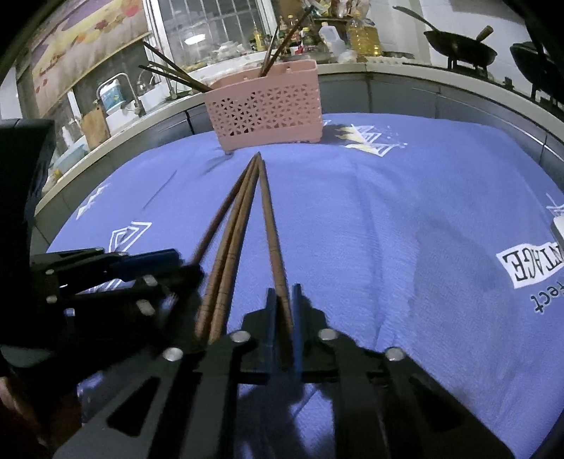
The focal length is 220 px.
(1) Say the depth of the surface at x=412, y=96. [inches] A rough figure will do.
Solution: About 21 in.
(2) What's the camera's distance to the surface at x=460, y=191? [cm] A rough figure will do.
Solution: Looks like 16 cm.
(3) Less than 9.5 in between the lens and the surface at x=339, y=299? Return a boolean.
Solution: true
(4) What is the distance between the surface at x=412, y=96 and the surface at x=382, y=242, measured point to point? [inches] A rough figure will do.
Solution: About 29 in, straight-line.
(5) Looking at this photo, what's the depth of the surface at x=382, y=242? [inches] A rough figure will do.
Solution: Its depth is about 6 in.
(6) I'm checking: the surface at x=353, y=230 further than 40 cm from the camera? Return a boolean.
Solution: false
